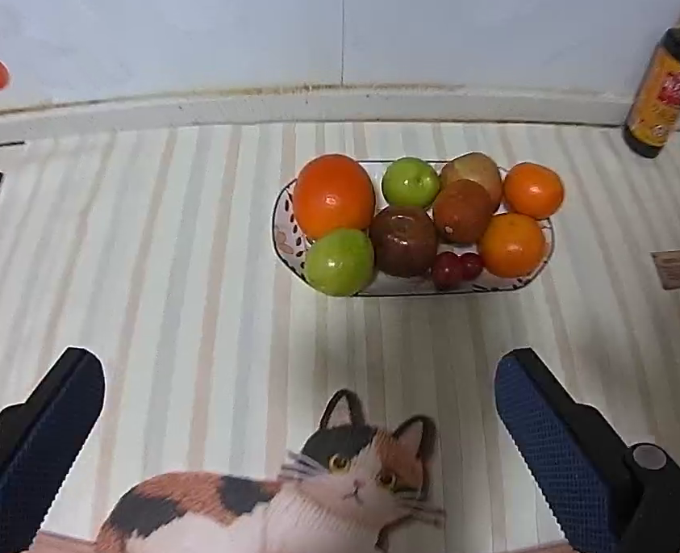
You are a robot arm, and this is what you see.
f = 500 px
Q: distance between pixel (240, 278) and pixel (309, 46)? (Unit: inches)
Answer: 10.2
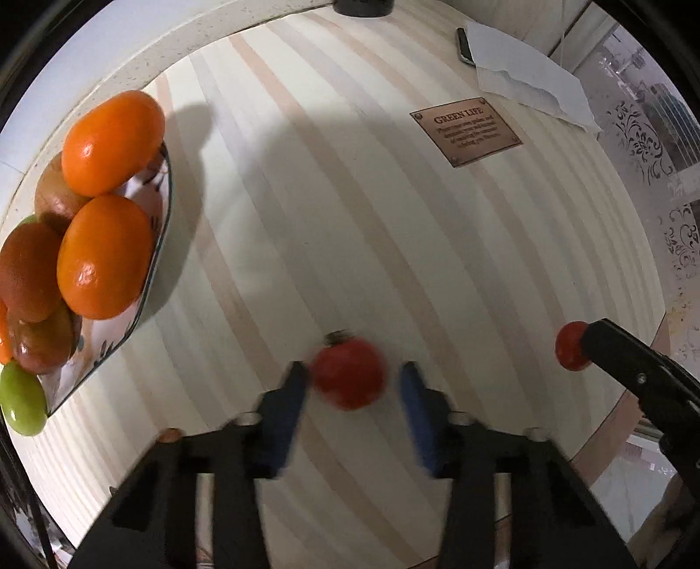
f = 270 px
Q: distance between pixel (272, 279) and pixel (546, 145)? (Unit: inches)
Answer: 9.5
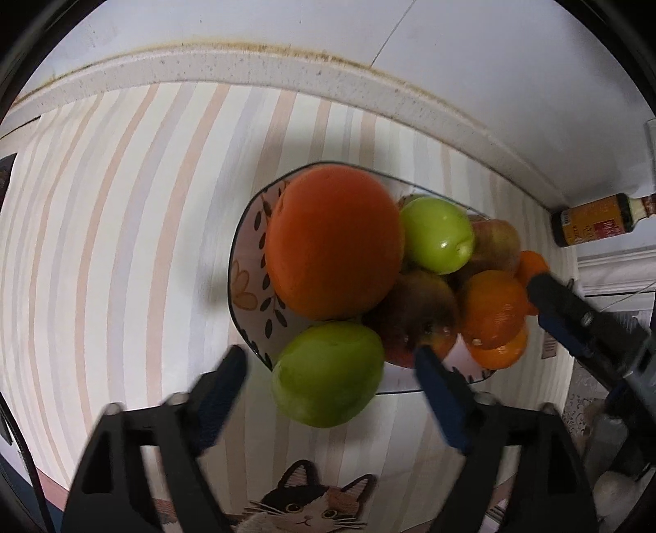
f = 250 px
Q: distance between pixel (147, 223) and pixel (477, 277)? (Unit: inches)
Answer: 9.4
